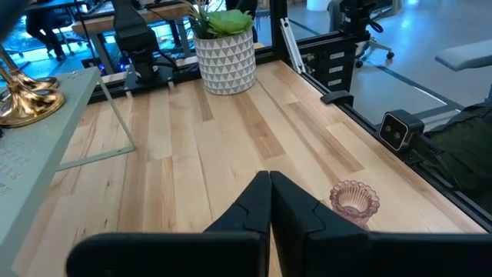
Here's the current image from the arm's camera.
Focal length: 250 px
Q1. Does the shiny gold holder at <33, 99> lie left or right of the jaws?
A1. left

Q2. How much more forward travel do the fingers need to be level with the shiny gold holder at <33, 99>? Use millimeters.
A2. 168 millimeters

